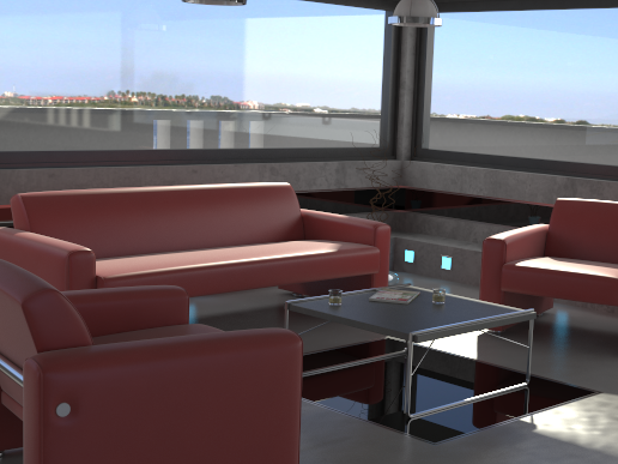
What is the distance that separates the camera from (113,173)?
791 cm

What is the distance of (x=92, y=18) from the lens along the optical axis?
25.6ft

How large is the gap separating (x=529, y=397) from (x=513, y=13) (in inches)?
178

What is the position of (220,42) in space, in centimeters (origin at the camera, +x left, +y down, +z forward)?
(70, -152, 861)

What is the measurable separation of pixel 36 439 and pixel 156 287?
1.39 metres

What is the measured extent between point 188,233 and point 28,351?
11.6ft

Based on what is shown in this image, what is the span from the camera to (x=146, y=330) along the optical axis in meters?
4.74

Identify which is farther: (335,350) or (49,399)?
(335,350)

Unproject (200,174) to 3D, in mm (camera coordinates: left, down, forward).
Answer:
(851, -452, 8445)

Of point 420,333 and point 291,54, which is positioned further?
point 291,54

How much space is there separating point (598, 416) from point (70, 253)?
2.96 m

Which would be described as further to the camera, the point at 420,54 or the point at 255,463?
the point at 420,54

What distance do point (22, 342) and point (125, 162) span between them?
4313 mm

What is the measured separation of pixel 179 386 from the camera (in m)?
3.79

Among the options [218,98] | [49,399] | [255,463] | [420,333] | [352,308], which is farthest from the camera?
[218,98]

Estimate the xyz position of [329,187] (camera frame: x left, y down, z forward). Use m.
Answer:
(-0.19, -0.39, 9.41)

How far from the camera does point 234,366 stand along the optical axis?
390 cm

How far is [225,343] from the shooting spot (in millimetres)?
3906

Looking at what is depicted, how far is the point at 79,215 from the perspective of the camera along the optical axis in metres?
6.81

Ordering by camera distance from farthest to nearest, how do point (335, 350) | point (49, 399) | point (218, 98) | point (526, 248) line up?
point (218, 98)
point (526, 248)
point (335, 350)
point (49, 399)

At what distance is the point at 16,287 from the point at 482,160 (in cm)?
630

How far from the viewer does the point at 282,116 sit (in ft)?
30.0

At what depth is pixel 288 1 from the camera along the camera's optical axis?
29.6 feet
